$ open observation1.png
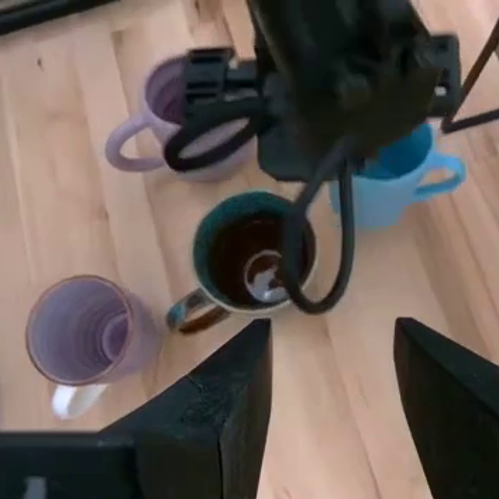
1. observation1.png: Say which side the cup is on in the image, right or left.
left
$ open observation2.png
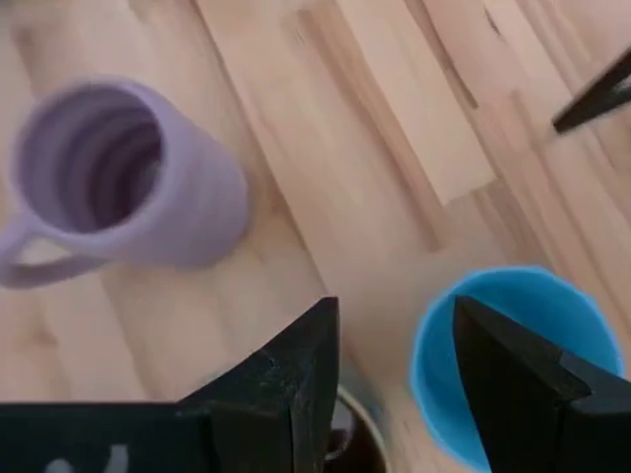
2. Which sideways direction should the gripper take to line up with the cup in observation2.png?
left
